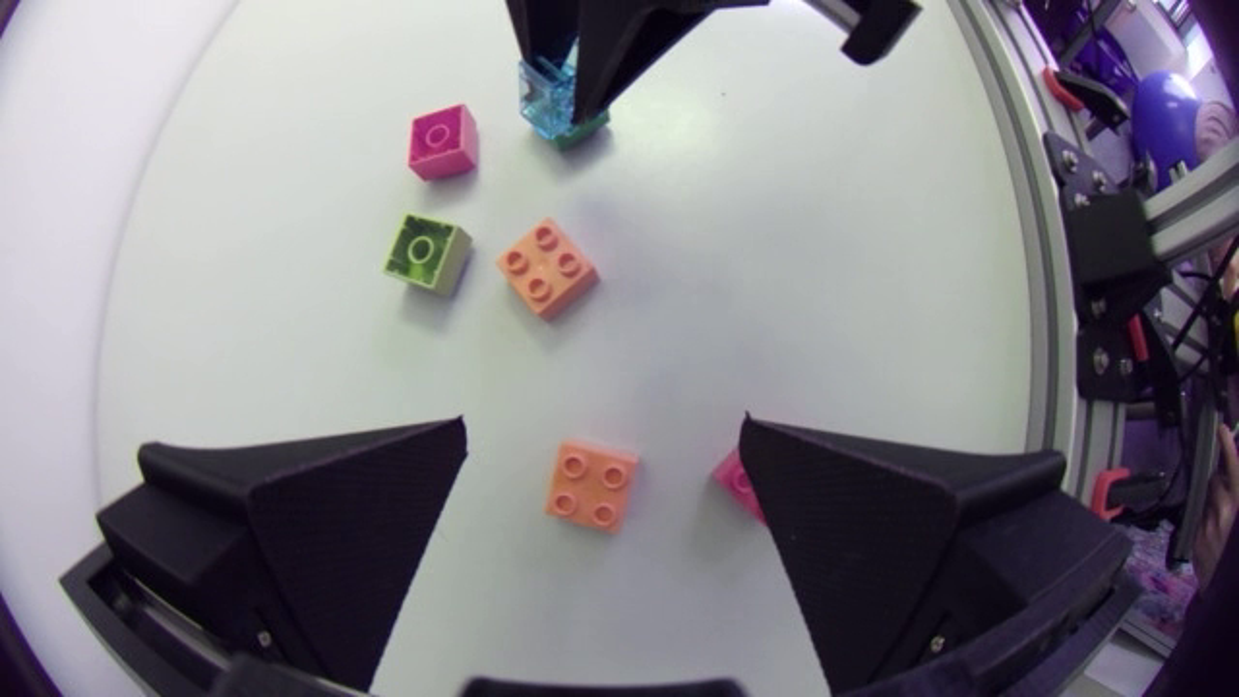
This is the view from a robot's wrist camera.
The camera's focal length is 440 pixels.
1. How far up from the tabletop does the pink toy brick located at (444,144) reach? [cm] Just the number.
2.3
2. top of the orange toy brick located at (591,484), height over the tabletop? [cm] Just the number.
2.1
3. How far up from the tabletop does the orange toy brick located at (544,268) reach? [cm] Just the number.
2.3
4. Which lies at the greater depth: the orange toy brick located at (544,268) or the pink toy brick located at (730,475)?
orange toy brick
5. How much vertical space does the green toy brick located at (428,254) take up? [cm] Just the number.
2.2
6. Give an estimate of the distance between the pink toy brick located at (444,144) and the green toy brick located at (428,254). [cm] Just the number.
6.0
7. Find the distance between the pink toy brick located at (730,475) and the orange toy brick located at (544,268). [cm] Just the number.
11.2
